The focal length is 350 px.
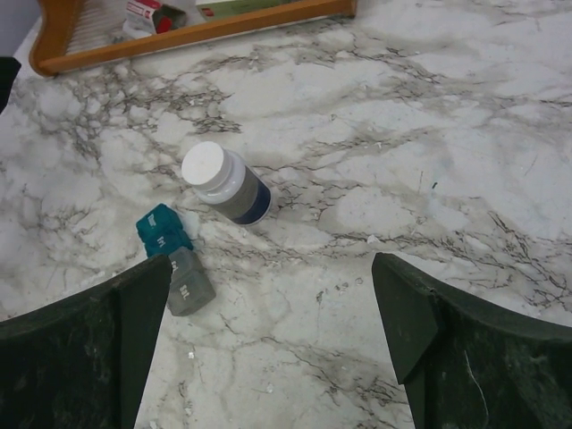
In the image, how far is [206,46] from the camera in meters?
0.46

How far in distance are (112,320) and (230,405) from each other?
236 millimetres

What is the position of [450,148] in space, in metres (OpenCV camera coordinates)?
(0.140, -0.058, 0.302)

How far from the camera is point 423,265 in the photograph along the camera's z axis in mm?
278

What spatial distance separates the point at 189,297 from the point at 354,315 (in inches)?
5.73

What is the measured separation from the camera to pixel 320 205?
1.069ft

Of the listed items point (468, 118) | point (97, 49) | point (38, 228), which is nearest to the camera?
point (468, 118)

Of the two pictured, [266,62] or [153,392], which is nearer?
[153,392]

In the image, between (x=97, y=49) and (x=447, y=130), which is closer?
(x=447, y=130)

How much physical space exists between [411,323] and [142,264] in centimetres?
9.3

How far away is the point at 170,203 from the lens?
0.39 metres

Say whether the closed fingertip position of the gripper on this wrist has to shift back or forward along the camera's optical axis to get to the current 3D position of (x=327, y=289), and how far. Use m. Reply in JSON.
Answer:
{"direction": "forward", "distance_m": 0.148}

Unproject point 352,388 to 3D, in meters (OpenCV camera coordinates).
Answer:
(0.049, 0.131, 0.266)

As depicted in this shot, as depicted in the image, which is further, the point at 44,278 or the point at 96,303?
the point at 44,278

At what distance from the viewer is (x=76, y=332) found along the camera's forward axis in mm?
80

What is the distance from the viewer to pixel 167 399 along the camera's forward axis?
1.029 feet

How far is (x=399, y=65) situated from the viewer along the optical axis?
1.138 ft

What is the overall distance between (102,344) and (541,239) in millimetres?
288

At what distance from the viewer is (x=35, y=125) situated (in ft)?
1.75

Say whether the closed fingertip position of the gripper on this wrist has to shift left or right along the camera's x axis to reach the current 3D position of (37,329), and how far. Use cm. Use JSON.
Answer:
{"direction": "left", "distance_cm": 4.5}

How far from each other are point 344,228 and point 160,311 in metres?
0.20

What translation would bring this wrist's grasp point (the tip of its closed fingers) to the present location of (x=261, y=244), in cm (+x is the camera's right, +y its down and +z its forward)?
(-1.8, 0.8, 18.4)

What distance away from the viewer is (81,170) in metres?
0.46

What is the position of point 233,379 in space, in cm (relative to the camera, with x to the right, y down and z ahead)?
(-4.6, 14.0, 30.0)

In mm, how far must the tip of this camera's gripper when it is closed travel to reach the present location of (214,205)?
158

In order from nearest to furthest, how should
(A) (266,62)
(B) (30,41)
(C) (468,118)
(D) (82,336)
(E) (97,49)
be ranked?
1. (D) (82,336)
2. (C) (468,118)
3. (A) (266,62)
4. (E) (97,49)
5. (B) (30,41)

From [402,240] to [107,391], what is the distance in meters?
0.24
